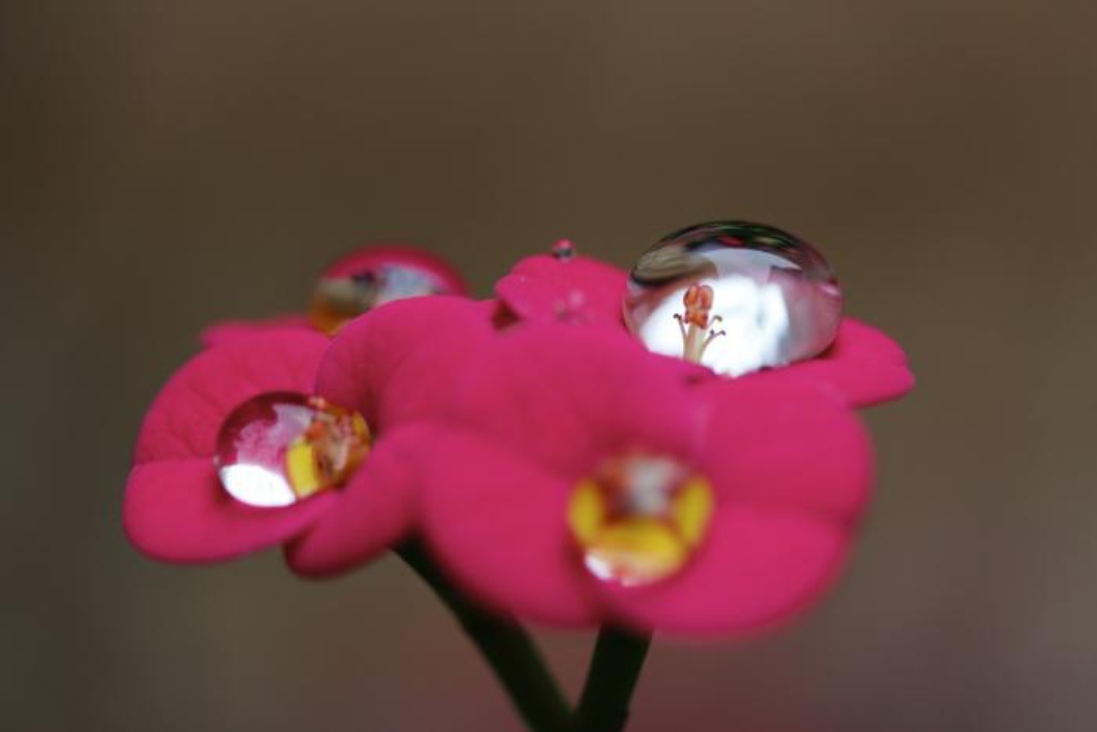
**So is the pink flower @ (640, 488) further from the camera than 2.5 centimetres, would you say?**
yes

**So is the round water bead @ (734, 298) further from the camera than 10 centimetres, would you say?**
no

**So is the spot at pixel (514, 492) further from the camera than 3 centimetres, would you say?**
yes

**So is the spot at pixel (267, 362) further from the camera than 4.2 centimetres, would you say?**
yes

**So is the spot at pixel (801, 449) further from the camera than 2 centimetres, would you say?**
yes

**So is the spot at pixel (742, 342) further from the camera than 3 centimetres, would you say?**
yes

